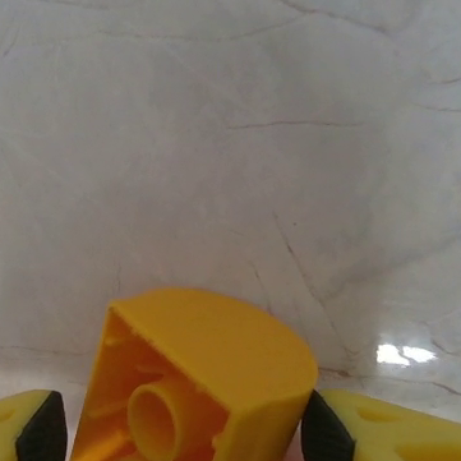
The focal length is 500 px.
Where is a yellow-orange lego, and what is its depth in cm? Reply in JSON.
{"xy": [202, 385], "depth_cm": 7.3}
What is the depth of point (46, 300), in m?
0.106
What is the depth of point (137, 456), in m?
0.085
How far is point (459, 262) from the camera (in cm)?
9.7
